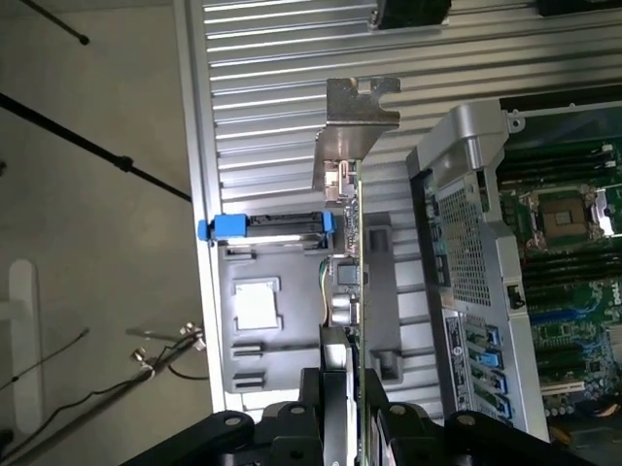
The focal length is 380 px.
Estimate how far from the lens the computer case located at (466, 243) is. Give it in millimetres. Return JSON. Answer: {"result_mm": 372}
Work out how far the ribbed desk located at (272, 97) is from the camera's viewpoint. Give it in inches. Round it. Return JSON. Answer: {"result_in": 20}
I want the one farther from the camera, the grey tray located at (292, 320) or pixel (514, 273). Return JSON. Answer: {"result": "grey tray located at (292, 320)"}
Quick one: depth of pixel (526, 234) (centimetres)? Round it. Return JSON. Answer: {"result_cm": 46}
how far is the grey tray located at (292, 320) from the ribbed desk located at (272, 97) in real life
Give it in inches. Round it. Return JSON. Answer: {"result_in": 11}
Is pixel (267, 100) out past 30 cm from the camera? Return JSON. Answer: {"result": true}
